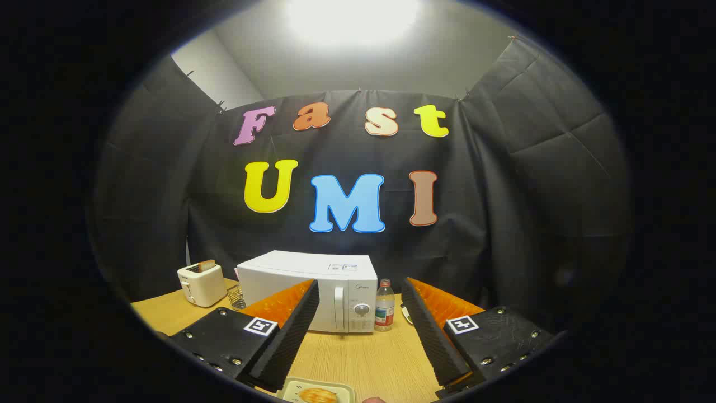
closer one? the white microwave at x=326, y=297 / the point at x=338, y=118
the white microwave at x=326, y=297
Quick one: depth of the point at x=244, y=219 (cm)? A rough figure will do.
about 79 centimetres
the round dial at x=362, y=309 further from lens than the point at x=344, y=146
no
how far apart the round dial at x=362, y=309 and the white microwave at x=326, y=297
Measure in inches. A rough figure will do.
about 4 inches
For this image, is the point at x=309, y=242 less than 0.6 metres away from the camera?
no
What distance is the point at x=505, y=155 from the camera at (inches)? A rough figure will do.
about 23 inches
